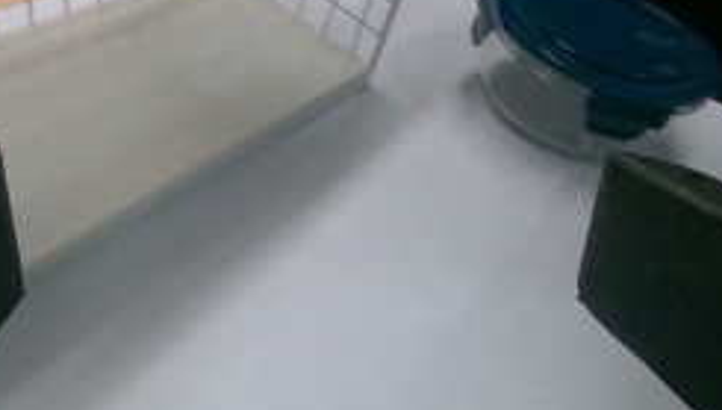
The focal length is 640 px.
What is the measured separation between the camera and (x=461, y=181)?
41.2cm

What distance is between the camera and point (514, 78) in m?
0.47

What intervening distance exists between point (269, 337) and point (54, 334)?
0.10m

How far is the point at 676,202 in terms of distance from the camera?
0.281 feet

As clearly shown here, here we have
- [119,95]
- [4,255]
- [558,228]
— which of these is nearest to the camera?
[4,255]

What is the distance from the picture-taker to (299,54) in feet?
1.41

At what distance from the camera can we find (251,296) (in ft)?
1.00

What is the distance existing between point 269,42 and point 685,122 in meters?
0.33

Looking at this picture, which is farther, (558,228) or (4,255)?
(558,228)

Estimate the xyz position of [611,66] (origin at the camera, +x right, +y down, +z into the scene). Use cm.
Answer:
(15.3, -8.7, 42.6)

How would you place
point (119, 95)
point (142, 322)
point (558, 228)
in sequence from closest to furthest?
1. point (142, 322)
2. point (119, 95)
3. point (558, 228)

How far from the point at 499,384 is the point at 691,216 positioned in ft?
0.81

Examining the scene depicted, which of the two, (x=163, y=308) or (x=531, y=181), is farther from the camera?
(x=531, y=181)

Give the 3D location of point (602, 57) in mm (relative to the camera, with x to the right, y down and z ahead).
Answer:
(150, -94, 431)

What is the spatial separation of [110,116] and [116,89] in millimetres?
24

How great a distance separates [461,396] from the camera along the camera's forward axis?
0.30m

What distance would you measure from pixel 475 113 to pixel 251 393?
275mm

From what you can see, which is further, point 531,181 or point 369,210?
point 531,181

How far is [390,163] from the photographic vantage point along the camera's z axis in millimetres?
404

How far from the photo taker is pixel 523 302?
358 mm

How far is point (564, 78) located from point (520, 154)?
0.06 meters

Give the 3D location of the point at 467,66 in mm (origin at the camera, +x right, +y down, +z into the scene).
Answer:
(79, -107, 510)

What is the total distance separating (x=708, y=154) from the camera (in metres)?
0.51
